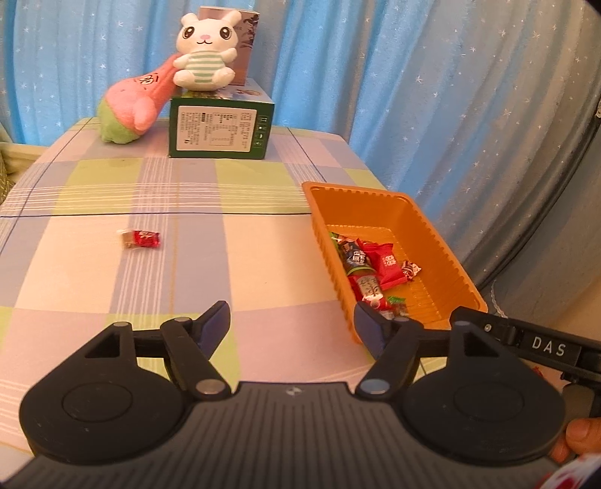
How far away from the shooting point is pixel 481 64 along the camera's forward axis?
65.0 centimetres

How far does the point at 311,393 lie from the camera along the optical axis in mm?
58

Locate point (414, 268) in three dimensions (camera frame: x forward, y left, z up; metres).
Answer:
(0.415, -0.191, -0.047)

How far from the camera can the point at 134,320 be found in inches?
10.45

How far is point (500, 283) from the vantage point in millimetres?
1058

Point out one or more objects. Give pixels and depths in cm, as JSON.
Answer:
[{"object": "orange tray", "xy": [436, 241], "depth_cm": 40.9}, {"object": "green box", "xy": [220, 126], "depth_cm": 50.1}, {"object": "white rabbit plush", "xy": [207, 49], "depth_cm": 42.4}]

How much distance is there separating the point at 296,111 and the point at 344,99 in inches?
6.78

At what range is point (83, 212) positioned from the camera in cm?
35.0

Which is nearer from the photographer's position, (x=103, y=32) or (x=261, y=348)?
(x=261, y=348)

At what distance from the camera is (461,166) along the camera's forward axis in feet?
3.054

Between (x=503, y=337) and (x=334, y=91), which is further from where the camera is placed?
(x=334, y=91)

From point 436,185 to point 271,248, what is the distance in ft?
2.899

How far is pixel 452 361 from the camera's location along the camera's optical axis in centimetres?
6.5

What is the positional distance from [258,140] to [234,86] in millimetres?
158

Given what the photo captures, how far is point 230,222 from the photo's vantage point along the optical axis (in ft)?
1.371

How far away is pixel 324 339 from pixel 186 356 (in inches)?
10.29

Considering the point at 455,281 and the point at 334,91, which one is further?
the point at 334,91

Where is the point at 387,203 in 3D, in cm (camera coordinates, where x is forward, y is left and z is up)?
(48.0, -16.7, 6.2)
